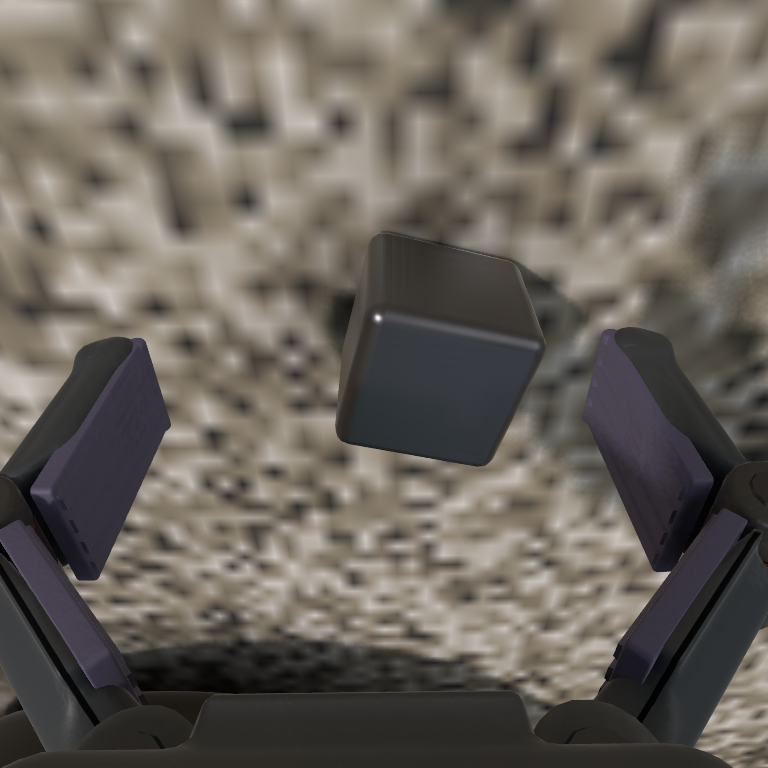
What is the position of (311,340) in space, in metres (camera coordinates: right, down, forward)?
(-0.026, -0.016, 0.216)

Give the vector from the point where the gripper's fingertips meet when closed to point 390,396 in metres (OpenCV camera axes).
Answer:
(0.004, 0.005, 0.031)

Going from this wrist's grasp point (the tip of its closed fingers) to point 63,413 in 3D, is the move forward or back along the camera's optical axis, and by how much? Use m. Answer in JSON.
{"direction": "back", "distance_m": 0.028}

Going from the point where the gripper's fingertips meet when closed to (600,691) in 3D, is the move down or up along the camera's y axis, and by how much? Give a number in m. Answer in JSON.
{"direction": "down", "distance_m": 0.041}

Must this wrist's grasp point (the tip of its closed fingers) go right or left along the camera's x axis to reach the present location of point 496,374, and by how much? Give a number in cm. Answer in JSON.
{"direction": "right", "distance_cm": 3.2}

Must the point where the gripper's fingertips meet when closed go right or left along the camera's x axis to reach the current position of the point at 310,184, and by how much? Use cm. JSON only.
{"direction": "left", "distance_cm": 2.0}

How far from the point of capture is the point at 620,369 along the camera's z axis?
0.392ft

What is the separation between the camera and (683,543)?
0.103 m

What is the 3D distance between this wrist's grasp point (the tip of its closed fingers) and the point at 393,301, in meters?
0.027

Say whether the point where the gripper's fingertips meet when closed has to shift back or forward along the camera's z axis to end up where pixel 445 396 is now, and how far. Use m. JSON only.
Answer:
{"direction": "forward", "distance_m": 0.031}

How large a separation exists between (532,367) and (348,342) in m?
0.059

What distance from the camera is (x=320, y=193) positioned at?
0.183 meters

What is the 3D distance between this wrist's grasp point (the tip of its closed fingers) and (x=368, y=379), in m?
0.028

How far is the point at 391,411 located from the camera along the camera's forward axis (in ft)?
0.561

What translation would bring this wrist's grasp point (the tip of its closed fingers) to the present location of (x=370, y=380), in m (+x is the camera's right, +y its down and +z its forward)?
(-0.002, 0.001, 0.028)

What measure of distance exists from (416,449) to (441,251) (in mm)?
61

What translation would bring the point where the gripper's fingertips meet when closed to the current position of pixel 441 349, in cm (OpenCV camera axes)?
(1.7, -0.7, 2.1)

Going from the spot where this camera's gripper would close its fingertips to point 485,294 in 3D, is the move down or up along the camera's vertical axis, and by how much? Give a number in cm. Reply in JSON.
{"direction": "up", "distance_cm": 2.3}

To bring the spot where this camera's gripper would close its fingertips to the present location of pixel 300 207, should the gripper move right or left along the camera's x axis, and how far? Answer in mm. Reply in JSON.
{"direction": "left", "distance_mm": 24}
